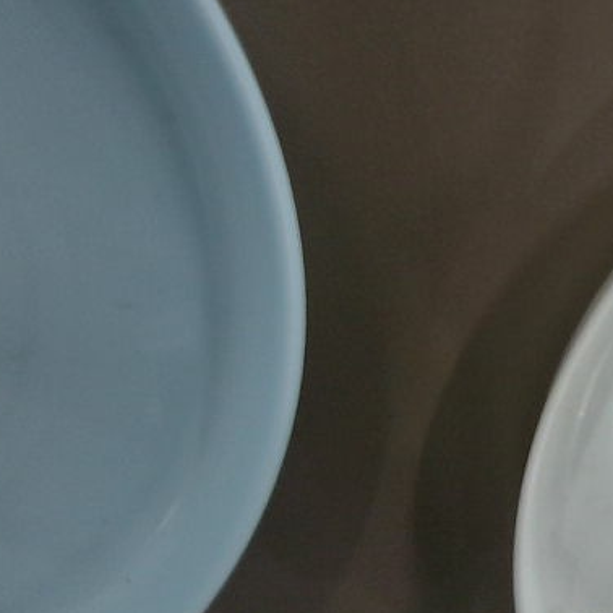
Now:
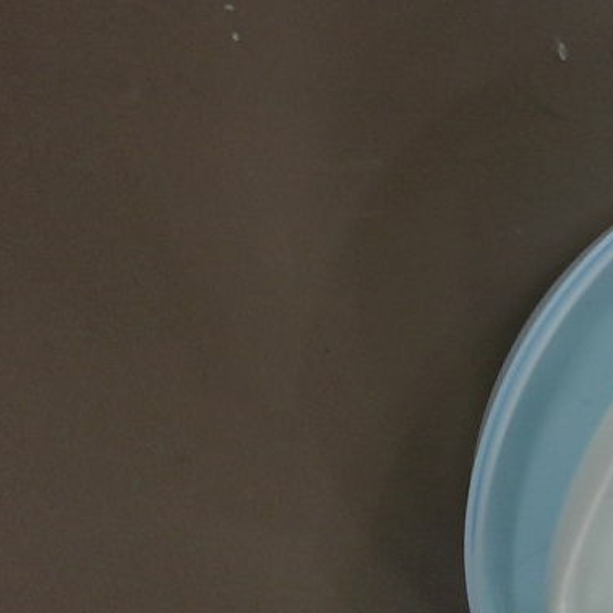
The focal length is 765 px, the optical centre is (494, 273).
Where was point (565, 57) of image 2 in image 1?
out of view
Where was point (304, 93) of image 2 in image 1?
out of view
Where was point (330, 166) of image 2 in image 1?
out of view
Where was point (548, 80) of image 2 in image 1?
out of view
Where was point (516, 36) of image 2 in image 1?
out of view
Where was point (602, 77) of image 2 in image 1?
out of view
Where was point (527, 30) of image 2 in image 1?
out of view
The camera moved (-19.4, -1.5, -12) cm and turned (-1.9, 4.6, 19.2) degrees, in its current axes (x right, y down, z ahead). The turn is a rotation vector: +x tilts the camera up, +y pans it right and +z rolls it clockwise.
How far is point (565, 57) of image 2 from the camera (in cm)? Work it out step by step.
In image 1: out of view, so can't triangulate
Depth ≈ 18.7 cm
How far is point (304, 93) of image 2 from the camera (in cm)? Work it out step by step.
In image 1: out of view, so can't triangulate
Depth ≈ 16.7 cm
